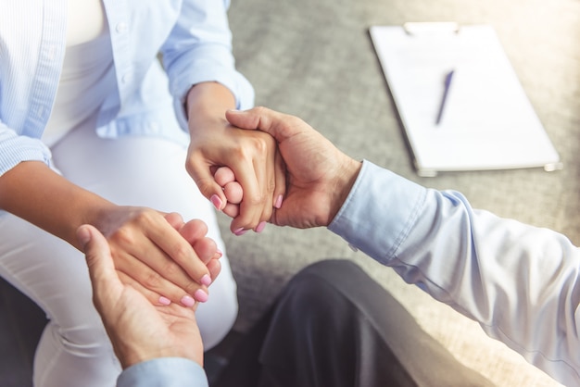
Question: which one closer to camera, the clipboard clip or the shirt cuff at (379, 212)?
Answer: the shirt cuff

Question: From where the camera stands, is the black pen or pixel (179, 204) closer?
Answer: pixel (179, 204)

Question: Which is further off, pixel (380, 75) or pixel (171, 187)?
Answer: pixel (380, 75)

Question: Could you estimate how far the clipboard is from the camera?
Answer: about 1.44 metres

